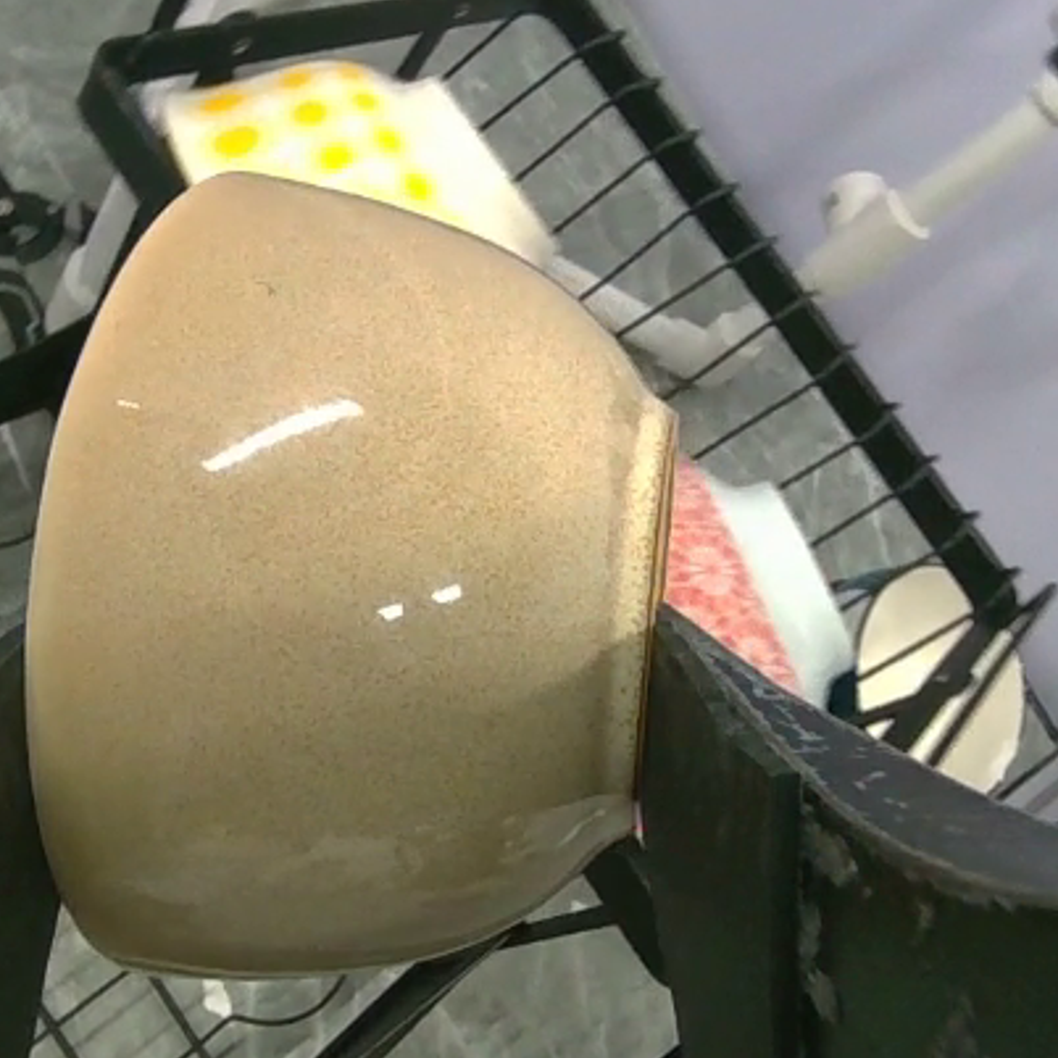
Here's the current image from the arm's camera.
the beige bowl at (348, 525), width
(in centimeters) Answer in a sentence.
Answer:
The span of the beige bowl at (348, 525) from edge to edge is 7 centimeters.
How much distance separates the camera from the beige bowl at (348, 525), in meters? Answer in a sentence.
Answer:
Relative to the camera, the beige bowl at (348, 525) sits at a depth of 0.11 meters.
